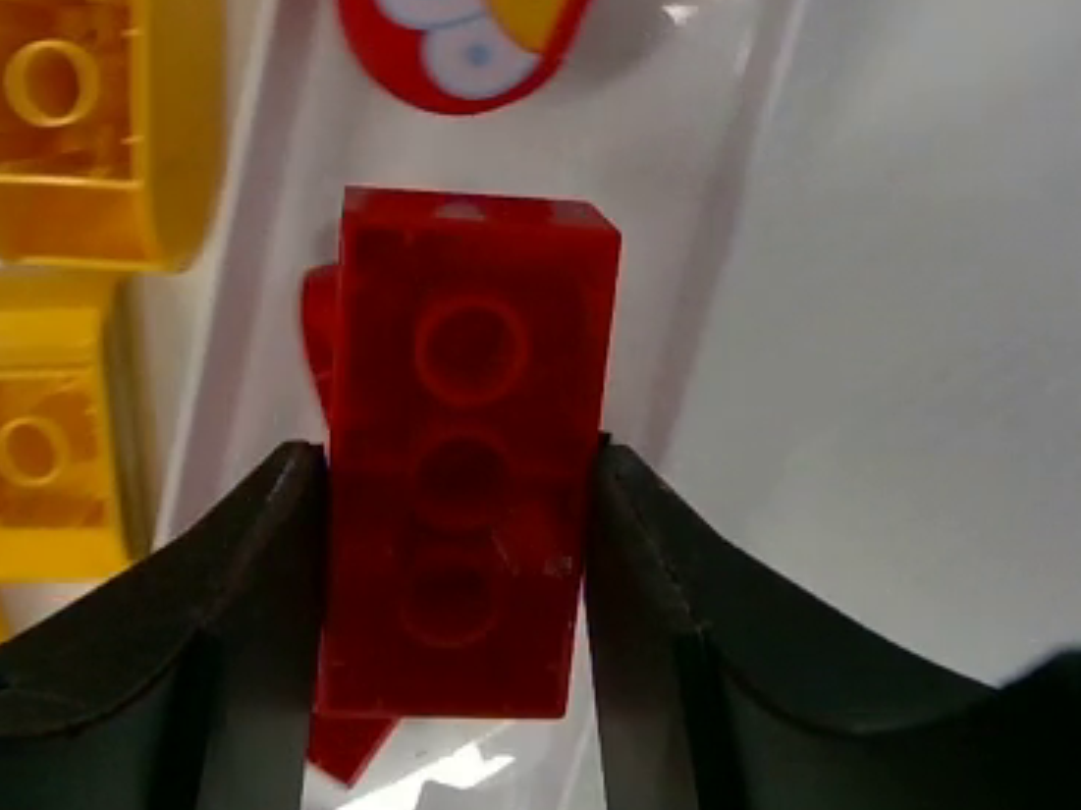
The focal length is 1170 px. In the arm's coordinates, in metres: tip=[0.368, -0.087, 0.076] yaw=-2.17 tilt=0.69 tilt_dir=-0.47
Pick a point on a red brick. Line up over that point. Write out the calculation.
Red brick: pixel (466, 402)
Going straight down, the gripper lands at: (452, 469)
Error right in the image ~ 0.004 m
Error up in the image ~ 0.012 m
Image right, in the arm's axes = (cos(yaw), sin(yaw)) = (cos(-2.17), sin(-2.17)) = (-0.564, -0.826)
Image up, in the arm's axes = (-sin(yaw), cos(yaw)) = (0.826, -0.564)
Move = error right * image right + error up * image up = 0.004 * (-0.564, -0.826) + 0.012 * (0.826, -0.564) = (0.008, -0.010) m
Target = tip + move = (0.368, -0.087) + (0.008, -0.010) = (0.376, -0.097) m
Length of the move = sqrt(0.008**2 + (-0.010)**2) = 0.013 m
Lined up before the move (within 0.02 m)? 0.013 < 0.02, so yes
